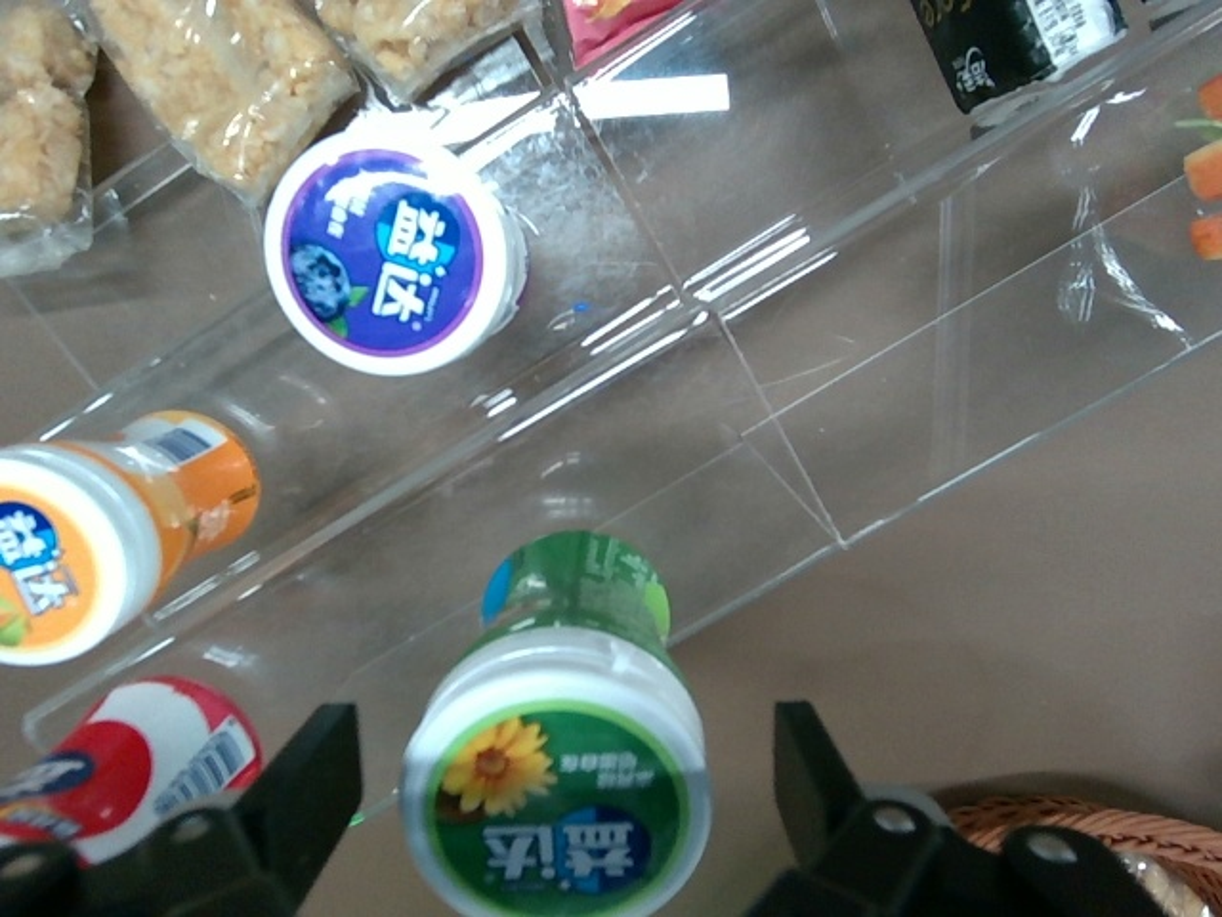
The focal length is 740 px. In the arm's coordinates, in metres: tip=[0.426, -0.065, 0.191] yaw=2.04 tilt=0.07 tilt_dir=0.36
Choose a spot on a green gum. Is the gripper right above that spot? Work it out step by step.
Green gum: at (556, 774)
Spot straight below the gripper: (573, 712)
Offset right in the picture ≈ 0.000 m
Offset up in the picture ≈ 0.006 m, ignoring height (the point only appears below the landing spot because of the viewpoint)
Picture right, in the arm's axes = (cos(yaw), sin(yaw)) = (cos(2.04), sin(2.04)) = (-0.452, 0.892)
Picture up, in the arm's axes = (-sin(yaw), cos(yaw)) = (-0.892, -0.452)
Move = offset right * picture right + offset up * picture up = 0.000 * (-0.452, 0.892) + 0.006 * (-0.892, -0.452) = (-0.005, -0.003) m
New position = tip + move = (0.426, -0.065) + (-0.005, -0.003) = (0.421, -0.068) m
Length of the move = sqrt((-0.005)^2 + (-0.003)^2) = 0.006 m
Lined up (within 0.02 m)? 0.006 < 0.02, so yes
